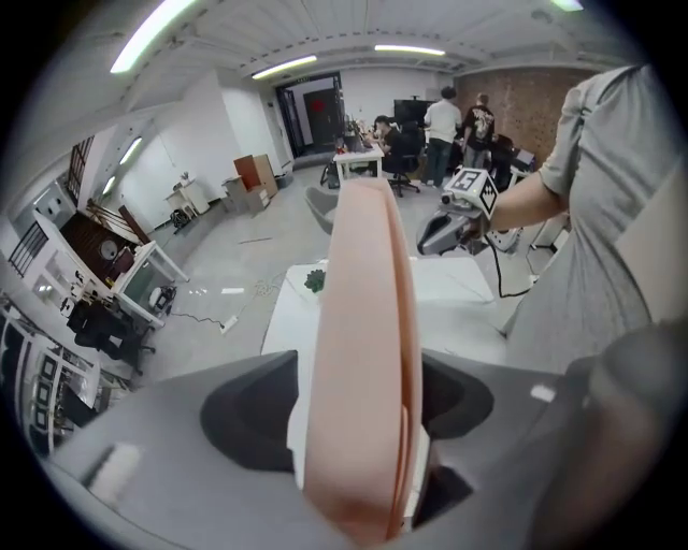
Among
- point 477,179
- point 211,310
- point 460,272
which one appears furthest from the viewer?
point 211,310

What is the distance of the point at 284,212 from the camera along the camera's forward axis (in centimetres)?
263.3

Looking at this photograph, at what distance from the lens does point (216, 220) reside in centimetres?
294.8

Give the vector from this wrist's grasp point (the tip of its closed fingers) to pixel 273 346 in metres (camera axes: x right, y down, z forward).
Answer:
(-0.217, 0.157, 0.300)

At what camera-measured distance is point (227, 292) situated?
61.62 inches

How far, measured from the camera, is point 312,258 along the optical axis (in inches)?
68.89

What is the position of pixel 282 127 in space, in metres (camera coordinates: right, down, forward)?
(-1.882, -4.185, 3.530)

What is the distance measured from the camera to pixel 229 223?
275.7cm

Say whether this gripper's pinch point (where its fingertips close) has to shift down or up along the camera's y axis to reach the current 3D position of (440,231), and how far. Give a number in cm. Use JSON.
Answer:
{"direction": "up", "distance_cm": 12.9}

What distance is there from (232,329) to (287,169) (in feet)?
15.592

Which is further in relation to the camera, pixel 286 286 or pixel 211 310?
pixel 211 310

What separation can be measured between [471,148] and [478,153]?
5.40 inches

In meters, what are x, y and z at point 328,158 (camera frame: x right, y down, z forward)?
(-0.597, -3.543, 4.395)

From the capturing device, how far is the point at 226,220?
9.493 ft

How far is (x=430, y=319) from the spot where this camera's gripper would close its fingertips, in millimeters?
382

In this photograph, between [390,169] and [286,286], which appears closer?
[286,286]

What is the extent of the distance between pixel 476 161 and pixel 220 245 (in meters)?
4.112

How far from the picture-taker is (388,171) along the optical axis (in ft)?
7.420

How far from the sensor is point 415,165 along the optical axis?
2159mm

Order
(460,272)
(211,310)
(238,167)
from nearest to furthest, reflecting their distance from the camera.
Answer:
1. (460,272)
2. (211,310)
3. (238,167)

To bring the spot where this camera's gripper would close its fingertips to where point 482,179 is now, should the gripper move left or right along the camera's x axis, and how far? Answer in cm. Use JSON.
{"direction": "right", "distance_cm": 22.8}

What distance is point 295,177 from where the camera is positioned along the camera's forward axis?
4.014 m

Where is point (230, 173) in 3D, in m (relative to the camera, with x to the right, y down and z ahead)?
(-2.526, -2.141, 2.719)

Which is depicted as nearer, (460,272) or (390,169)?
(460,272)

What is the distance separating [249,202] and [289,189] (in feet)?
3.258

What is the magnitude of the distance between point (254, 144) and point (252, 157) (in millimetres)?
740

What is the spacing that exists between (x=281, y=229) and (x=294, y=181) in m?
2.392
